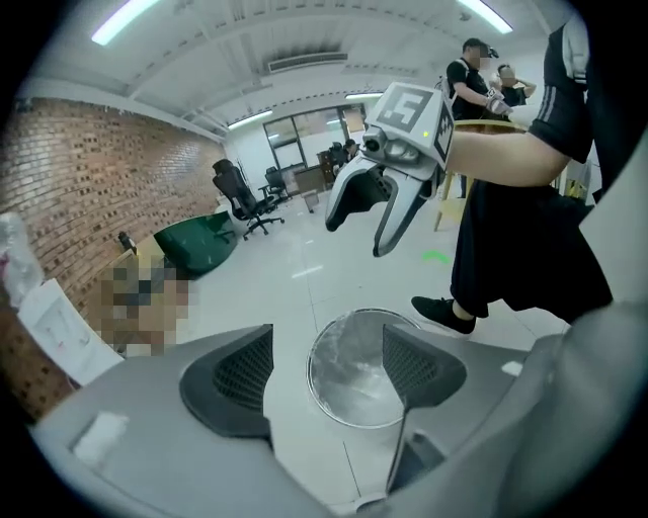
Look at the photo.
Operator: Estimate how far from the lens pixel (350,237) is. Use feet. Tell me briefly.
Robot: The depth at pixel (350,237) is 4.4 ft.
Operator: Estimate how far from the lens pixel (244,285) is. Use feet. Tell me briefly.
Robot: The depth at pixel (244,285) is 3.7 ft.
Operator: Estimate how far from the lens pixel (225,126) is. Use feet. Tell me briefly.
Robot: The depth at pixel (225,126) is 9.1 ft.
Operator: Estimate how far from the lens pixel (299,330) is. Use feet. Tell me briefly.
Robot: The depth at pixel (299,330) is 2.2 ft.
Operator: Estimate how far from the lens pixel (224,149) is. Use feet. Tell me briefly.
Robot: The depth at pixel (224,149) is 10.9 ft.
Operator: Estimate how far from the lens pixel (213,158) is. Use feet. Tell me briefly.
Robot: The depth at pixel (213,158) is 9.1 ft.
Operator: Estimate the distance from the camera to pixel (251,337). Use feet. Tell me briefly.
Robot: Pixel (251,337) has a depth from the camera of 0.2 ft.
